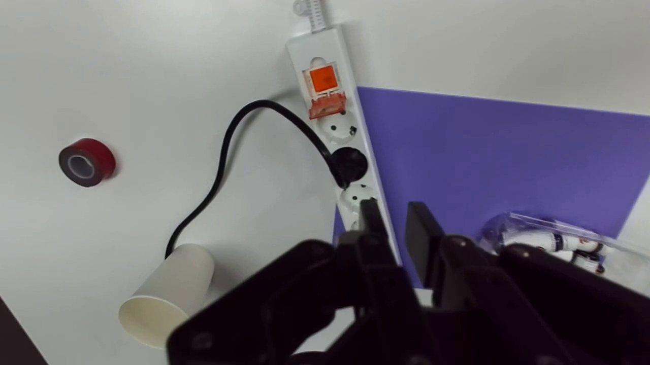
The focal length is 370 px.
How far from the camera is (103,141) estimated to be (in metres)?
0.437

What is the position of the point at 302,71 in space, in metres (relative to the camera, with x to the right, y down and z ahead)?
(-0.022, -0.103, 0.340)

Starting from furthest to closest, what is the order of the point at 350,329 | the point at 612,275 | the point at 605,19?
the point at 612,275 → the point at 605,19 → the point at 350,329

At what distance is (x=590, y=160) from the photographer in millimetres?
397

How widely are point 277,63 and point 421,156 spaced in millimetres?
183

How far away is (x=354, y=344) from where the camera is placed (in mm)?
84

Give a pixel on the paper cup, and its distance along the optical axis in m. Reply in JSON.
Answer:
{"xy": [175, 279], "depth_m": 0.437}

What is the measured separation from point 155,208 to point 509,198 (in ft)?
1.421

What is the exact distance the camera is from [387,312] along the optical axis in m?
0.085

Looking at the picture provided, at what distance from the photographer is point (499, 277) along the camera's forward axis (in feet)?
0.329

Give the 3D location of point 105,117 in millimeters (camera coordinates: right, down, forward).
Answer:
(-251, -76, 422)

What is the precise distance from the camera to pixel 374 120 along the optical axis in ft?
1.304

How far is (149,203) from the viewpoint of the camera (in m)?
0.476

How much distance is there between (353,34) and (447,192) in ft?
0.668

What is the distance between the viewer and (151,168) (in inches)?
17.73

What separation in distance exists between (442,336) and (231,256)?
1.484 feet

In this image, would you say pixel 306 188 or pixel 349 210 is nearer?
pixel 349 210

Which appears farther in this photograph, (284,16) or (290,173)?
(290,173)
